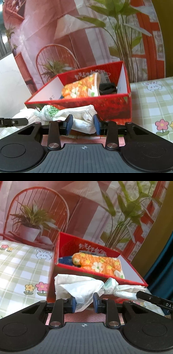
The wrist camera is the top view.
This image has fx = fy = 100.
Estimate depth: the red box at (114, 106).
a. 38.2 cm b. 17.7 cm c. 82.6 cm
b.
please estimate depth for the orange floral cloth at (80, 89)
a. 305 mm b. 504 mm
a.
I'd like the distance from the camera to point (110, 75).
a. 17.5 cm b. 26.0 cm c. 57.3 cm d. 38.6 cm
d.
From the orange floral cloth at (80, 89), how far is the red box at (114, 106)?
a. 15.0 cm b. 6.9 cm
a.
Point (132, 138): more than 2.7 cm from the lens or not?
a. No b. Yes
b.
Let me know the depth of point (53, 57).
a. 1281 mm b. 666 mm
b.
